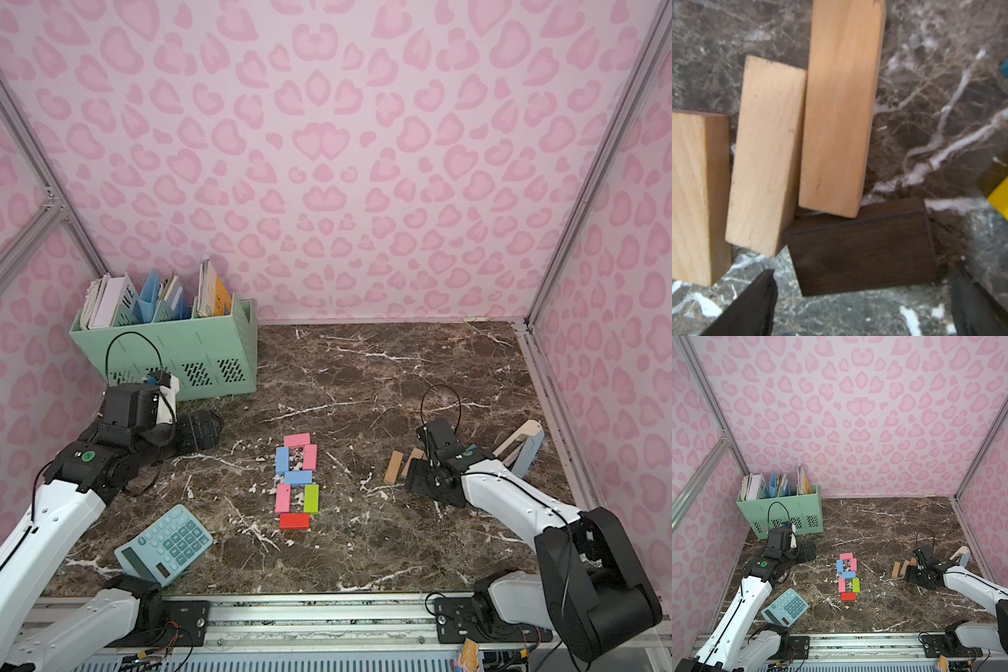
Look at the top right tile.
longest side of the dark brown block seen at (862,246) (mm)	58
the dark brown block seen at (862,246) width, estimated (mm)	29
